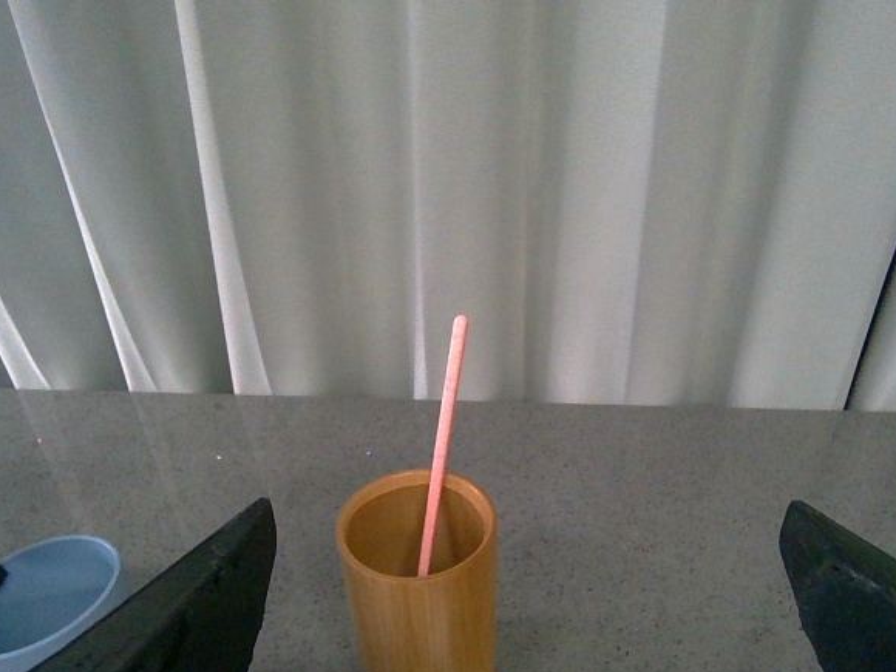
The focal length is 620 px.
**Question:** Is a small rightward camera yaw a good way to centre the blue cup? Answer in JSON.
**Answer:** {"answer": "no"}

**Question:** Holding the gripper still, which way must the blue cup be shifted, left or right as the camera sees it, to end up at the gripper? Answer in JSON.
**Answer:** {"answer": "right"}

